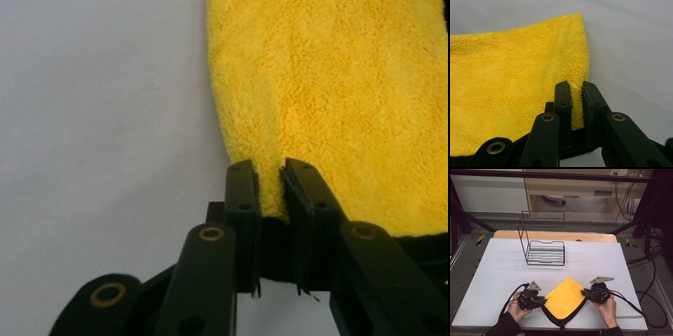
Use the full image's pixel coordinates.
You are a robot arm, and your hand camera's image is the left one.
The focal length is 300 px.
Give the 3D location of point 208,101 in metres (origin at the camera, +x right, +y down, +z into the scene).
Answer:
(-0.008, -0.033, 0.153)

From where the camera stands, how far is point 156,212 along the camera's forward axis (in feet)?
0.425

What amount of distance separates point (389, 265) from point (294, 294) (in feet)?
0.242

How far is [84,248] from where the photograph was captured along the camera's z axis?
0.121 meters

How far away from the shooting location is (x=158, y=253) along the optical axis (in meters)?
0.124

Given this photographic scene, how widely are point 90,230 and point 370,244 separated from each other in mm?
104

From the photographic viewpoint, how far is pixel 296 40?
0.160 meters

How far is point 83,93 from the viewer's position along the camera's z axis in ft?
0.475

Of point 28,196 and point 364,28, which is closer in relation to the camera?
point 28,196

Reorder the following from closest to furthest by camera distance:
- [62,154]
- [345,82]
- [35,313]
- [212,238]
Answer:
[212,238] → [35,313] → [62,154] → [345,82]

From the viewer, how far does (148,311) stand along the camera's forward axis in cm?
6.1

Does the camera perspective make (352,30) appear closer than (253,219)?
No

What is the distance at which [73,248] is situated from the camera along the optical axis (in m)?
0.121

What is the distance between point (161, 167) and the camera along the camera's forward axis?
137mm

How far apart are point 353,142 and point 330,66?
0.156 feet

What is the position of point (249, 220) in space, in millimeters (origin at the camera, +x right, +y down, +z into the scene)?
(7, 13, 76)

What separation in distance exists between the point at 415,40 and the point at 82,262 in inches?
8.18
